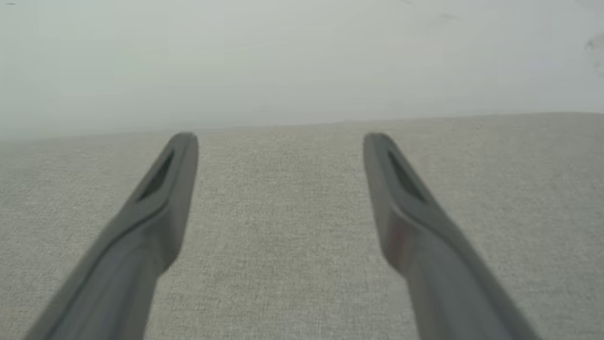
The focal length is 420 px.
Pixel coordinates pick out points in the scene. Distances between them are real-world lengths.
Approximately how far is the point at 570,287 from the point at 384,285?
0.388ft

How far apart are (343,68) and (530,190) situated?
339mm

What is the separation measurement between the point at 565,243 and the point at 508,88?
371 mm

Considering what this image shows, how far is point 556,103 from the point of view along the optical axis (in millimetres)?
631

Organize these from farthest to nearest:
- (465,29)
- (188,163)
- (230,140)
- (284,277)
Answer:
(465,29), (230,140), (284,277), (188,163)

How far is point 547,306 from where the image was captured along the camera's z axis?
27.8 cm

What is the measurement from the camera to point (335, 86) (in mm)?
646

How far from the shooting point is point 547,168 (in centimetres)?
38.7

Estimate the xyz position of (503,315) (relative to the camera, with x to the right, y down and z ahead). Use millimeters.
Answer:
(31, 22, 69)

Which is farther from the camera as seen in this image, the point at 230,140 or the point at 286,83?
the point at 286,83

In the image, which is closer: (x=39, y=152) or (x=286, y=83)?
(x=39, y=152)

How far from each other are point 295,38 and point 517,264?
16.89 inches

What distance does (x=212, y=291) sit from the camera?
304mm

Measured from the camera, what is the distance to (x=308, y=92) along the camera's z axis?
65.5 cm

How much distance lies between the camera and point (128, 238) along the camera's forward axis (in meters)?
0.076

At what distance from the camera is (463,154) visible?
1.359 feet

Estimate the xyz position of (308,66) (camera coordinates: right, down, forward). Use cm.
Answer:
(1.0, -16.0, 63.0)

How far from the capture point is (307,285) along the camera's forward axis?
0.302 meters

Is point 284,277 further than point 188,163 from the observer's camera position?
Yes

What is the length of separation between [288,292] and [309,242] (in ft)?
0.155

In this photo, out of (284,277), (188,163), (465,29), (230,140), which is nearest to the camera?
(188,163)

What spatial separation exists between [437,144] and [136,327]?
1.323 feet

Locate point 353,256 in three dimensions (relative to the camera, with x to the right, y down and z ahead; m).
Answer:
(0.037, 0.062, 0.319)
